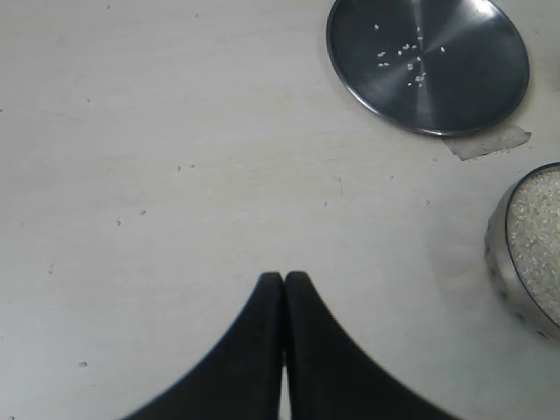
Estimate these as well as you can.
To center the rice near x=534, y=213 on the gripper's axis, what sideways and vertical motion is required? right 187 millimeters, then down 57 millimeters
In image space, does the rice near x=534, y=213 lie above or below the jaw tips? above
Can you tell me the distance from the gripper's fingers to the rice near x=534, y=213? approximately 275 millimeters
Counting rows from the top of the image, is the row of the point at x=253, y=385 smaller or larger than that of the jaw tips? larger
